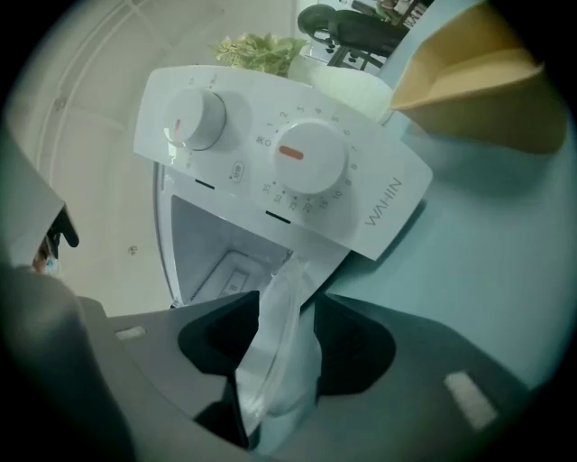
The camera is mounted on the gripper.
[request] Find the depth of the spot at pixel (x=350, y=147). (Unit: meters) Roughly is fine.
[reply] Approximately 0.06 metres.
[request] How far into the scene is the spot at pixel (x=322, y=280), counting from the camera, in meters? Roughly is fine.
[reply] 0.15 metres or so.
[request] Where in the image can you see the control panel?
[reply] (x=289, y=171)
